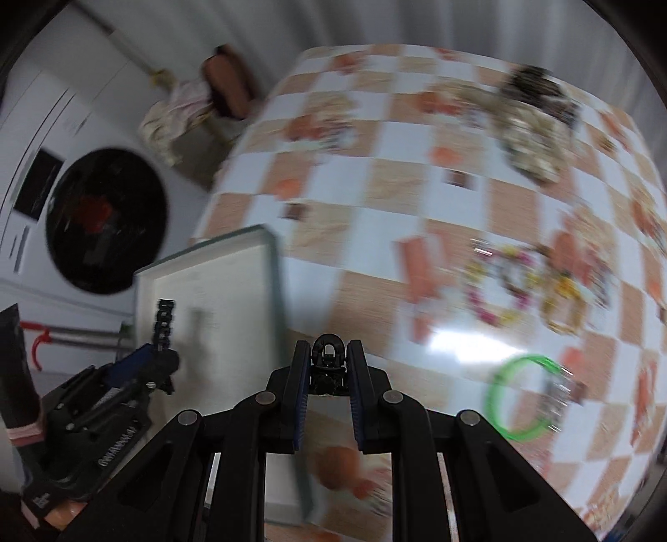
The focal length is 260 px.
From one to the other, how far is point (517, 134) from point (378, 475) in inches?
14.60

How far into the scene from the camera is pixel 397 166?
24.4 centimetres

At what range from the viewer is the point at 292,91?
1.074 feet

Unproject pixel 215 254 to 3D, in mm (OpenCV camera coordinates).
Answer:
(-126, -34, 268)

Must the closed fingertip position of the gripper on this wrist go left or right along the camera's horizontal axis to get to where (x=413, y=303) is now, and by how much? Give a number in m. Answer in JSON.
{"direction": "right", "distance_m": 0.073}

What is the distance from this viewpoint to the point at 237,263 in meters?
0.265

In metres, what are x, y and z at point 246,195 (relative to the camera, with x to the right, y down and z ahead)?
(-0.099, -0.110, 0.292)

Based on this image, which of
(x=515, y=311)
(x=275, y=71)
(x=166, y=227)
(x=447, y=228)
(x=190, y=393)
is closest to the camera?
(x=515, y=311)

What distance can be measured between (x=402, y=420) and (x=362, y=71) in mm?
451

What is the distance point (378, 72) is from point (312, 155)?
0.203 metres

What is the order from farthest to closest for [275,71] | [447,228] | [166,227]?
1. [166,227]
2. [275,71]
3. [447,228]

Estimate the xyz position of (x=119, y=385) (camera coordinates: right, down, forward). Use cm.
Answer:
(-15.5, 7.5, 13.3)

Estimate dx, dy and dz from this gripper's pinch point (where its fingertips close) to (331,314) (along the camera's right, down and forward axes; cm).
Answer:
(0.3, -0.9, 10.0)

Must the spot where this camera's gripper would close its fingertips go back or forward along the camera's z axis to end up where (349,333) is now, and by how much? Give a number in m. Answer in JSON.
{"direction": "forward", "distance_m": 0.091}

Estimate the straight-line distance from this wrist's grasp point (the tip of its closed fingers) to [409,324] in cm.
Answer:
10.4

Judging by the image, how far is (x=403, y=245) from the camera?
0.224m

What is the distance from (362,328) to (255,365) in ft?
0.355

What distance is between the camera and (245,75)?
0.566 m

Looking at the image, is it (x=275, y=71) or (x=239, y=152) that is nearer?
(x=239, y=152)

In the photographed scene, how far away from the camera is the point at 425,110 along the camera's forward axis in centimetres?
25.2

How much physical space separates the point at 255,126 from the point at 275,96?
78 millimetres

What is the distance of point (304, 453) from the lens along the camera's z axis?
204mm

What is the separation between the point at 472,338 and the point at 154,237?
999 mm

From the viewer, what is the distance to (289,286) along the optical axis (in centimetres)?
24.7

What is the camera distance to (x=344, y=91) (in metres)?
0.297

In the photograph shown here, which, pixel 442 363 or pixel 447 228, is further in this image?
pixel 447 228

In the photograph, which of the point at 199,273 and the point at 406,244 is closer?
the point at 406,244
